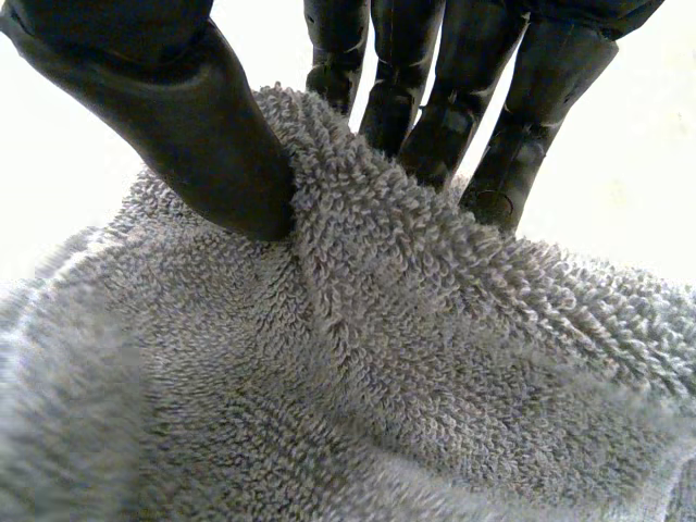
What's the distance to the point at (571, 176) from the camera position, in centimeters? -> The depth is 54.5 centimeters.
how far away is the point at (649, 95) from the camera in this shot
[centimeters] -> Estimated at 48.3 centimeters.
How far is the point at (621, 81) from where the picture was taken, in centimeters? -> The camera is 50.0 centimeters from the point at (621, 81).
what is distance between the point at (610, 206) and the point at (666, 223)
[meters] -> approx 0.060 meters
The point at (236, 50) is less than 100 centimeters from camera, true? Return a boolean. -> True
